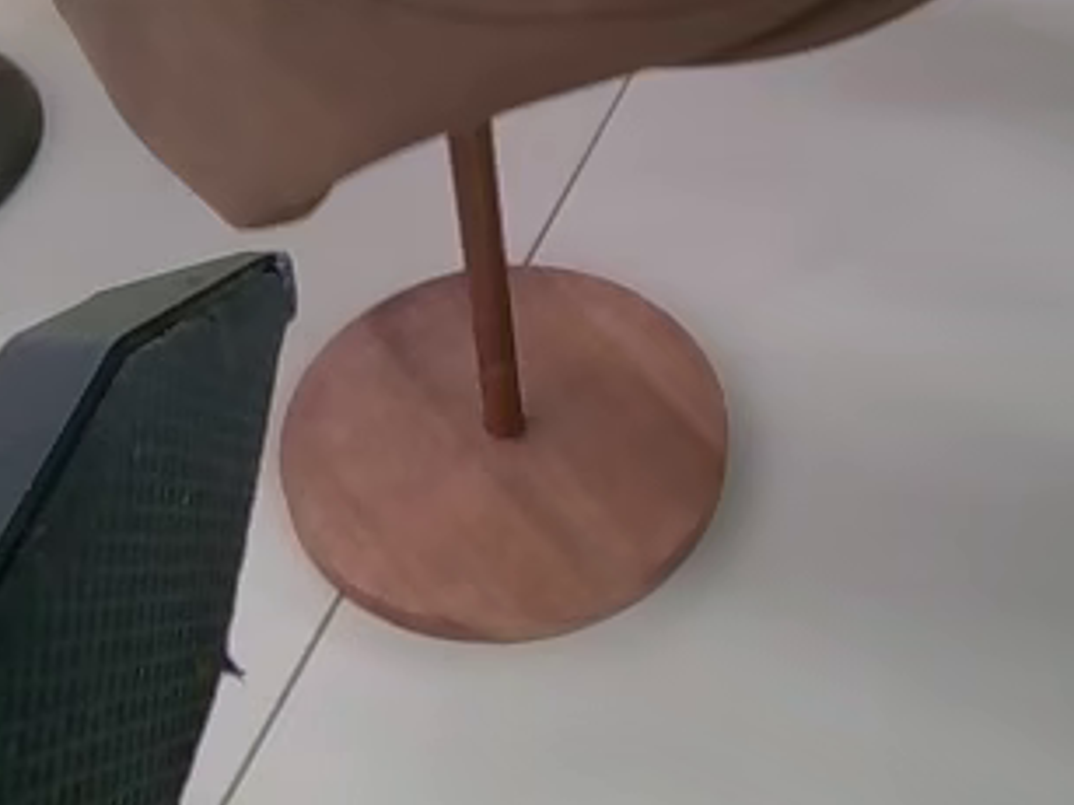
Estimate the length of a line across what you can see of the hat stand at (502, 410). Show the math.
Physical size ≈ 13.1 cm
Endpoints: (328, 577), (627, 292)
Size in the image = √((627 - 328)² + (577 - 292)²) = 413 px
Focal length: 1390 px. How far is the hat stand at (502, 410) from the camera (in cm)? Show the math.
Distance from the camera = focal length × physical size / size in the image = 1390 × 13.1 / 413 = 44.1 cm
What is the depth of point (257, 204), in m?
0.259
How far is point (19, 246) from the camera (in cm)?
48.7
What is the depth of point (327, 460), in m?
0.404
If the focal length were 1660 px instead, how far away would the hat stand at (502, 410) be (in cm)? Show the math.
Distance from the camera = focal length × physical size / size in the image = 1660 × 13.1 / 413 = 52.7 cm
